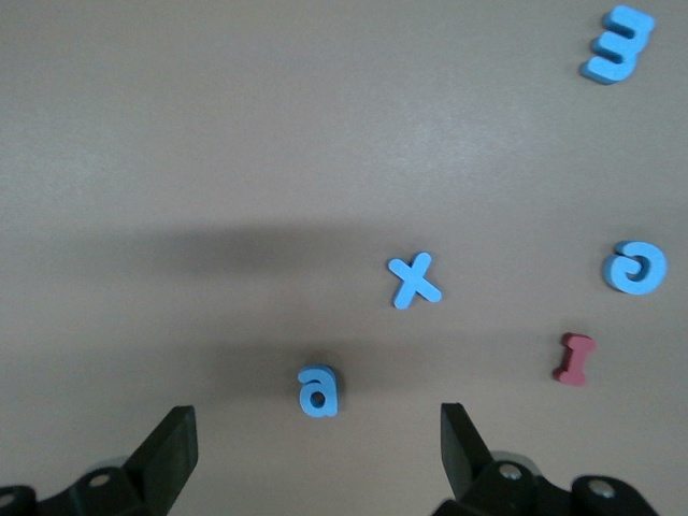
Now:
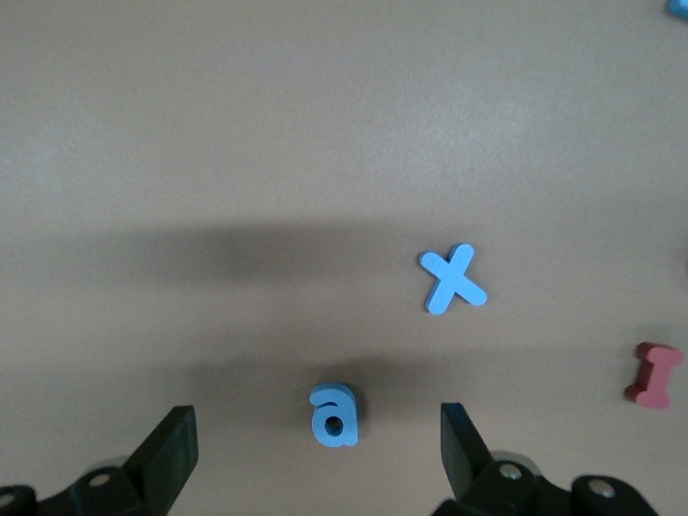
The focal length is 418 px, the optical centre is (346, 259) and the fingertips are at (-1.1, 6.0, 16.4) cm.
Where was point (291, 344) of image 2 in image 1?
[283, 332]
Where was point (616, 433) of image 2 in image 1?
[546, 406]
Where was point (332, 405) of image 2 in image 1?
[316, 382]
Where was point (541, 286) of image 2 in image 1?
[485, 287]
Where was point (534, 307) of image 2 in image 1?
[480, 304]
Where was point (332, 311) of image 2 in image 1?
[317, 305]
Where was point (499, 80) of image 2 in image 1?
[452, 122]
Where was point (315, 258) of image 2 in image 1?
[303, 262]
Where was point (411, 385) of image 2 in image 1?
[381, 367]
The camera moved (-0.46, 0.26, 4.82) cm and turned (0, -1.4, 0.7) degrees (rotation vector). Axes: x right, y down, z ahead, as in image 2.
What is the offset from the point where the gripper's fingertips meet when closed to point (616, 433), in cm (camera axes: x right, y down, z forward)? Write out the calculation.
Same point in image 1: (546, 406)
Lens distortion: small
With the camera's turn undone = (546, 406) rotated by (0, 1.4, -0.7) degrees = (561, 405)
Shift in x = 561 - 616 = -55 px
Pixels from centre = 561 - 346 = 215 px
Depth = (focal length * move right - pixels from centre * move ahead) / shift = (418 * (-0.46) - 215 * 4.82) / (-55) = (-192.28 - 1036.3) / (-55) = -1228.58 / (-55) = 22.3 cm
Right of the camera ≈ 14.6 cm
Down from the camera ≈ 9.5 cm
From the fingertips = (right, down, depth) - fingertips = (14.6, 9.5, 22.3) - (-1.1, 6.0, 16.4) = (15.7, 3.5, 5.9) cm
Between the fingers? no
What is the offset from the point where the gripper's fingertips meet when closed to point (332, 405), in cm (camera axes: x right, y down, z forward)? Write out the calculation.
Same point in image 1: (316, 382)
Lens distortion: small
With the camera's turn undone = (316, 382) rotated by (0, 1.4, -0.7) degrees = (328, 382)
Shift in y = 382 - 405 = -23 px
Pixels from centre = 382 - 259 = 123 px
Depth = (focal length * move down - pixels from centre * move ahead) / shift = (418 * 0.26 - 123 * 4.82) / (-23) = (108.68 - 592.86) / (-23) = -484.18 / (-23) = 21.1 cm
Right of the camera = (x - centre x) * depth / focal length = (332 - 346) * 21.1 / 418 = -0.7 cm
Down from the camera = (y - centre y) * depth / focal length = (405 - 259) * 21.1 / 418 = 7.4 cm
From the fingertips = (right, down, depth) - fingertips = (-0.7, 7.4, 21.1) - (-1.1, 6.0, 16.4) = (0.4, 1.4, 4.7) cm
Between the fingers? no
